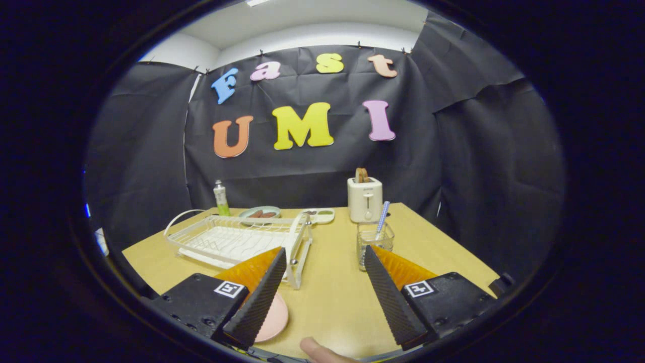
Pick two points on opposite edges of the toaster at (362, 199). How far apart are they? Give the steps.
Actual size ≈ 13.0 cm
Endpoints: (347, 200), (382, 199)
Apparent size = √((382 − 347)² + (200 − 199)²) = 35 px
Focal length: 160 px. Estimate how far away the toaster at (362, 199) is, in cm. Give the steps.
Depth = focal length × actual size ÷ apparent size = 160 × 13.0 ÷ 35 = 59.4 cm
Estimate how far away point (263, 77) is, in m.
0.826
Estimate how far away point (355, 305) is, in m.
0.214
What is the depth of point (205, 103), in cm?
84.2
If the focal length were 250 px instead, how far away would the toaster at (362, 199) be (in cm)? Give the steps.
Depth = focal length × actual size ÷ apparent size = 250 × 13.0 ÷ 35 = 92.9 cm
